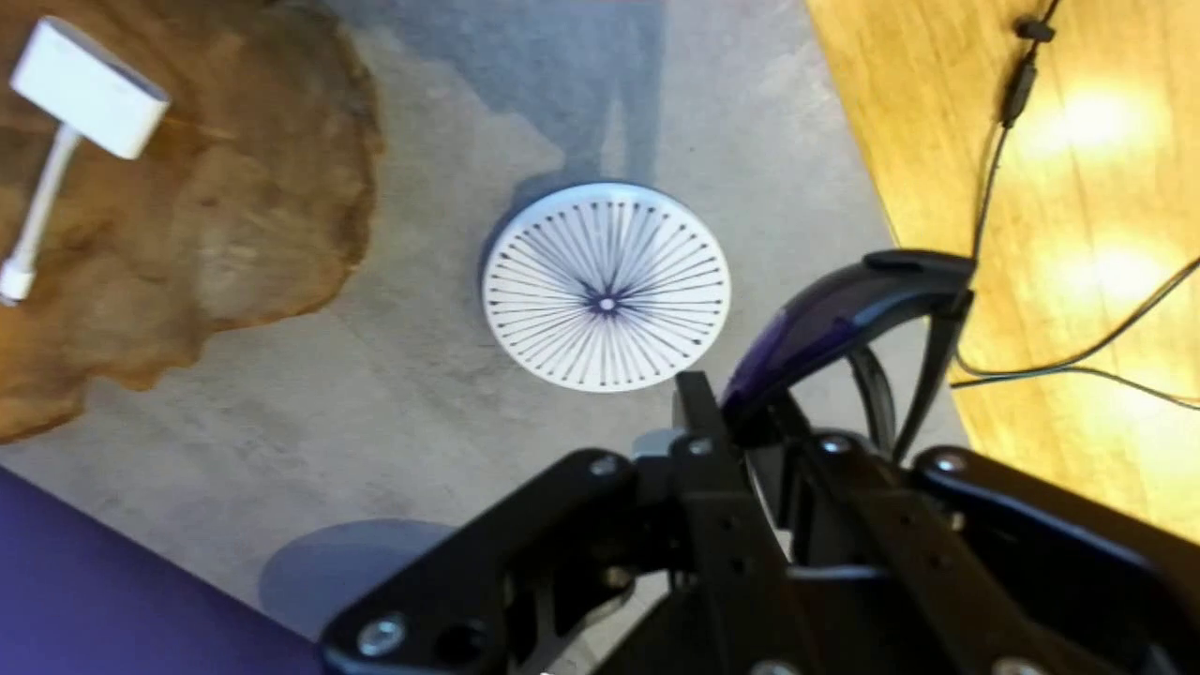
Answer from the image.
The breadth of the white round coaster @ <607, 281> is about 10 centimeters.
The camera's distance to the white round coaster @ <607, 281> comes out to 28 centimeters.
The distance from the white round coaster @ <607, 281> to the dark sunglasses @ <839, 319> is 16 centimeters.
